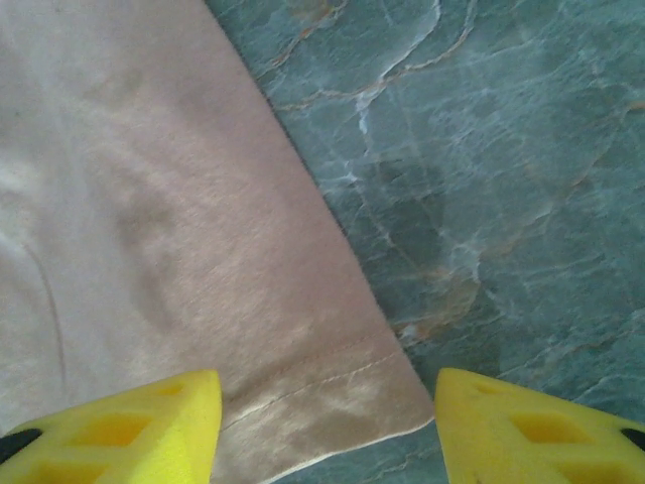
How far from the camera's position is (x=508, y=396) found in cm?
7.4

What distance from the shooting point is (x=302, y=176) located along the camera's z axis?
0.114 m

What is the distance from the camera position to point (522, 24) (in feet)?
0.332

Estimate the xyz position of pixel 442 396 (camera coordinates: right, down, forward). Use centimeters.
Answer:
(2.6, 3.5, 8.8)

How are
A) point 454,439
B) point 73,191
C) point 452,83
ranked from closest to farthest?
point 454,439 < point 452,83 < point 73,191

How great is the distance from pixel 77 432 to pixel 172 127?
0.281 feet

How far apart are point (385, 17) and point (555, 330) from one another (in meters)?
0.097

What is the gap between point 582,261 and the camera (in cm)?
10.4

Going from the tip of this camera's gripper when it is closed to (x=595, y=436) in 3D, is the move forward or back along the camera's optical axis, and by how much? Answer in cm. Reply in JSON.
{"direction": "back", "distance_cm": 3.2}

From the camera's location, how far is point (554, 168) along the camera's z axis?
4.06 inches

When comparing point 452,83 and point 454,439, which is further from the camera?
point 452,83

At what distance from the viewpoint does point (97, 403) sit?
72mm

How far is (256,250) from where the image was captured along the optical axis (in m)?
0.118

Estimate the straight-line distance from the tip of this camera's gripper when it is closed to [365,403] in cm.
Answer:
3.0

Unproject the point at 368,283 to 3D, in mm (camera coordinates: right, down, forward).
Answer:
(12, 13, 114)

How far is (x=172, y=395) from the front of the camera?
76mm

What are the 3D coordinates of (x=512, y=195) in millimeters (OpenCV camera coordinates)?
(50, -12, 106)

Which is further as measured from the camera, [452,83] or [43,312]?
[43,312]

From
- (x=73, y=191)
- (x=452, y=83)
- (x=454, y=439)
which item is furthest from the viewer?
(x=73, y=191)

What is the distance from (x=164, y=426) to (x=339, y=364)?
0.061 meters

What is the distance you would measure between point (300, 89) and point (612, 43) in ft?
0.265

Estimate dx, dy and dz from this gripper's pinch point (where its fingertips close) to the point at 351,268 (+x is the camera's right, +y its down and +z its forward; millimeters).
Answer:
(7, -26, 21)

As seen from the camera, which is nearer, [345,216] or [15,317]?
[345,216]

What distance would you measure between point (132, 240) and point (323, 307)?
0.211 feet

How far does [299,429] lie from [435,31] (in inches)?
4.80

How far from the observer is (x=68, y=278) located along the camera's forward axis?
130mm

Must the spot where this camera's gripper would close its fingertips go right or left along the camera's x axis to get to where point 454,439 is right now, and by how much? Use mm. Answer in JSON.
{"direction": "right", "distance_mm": 26}
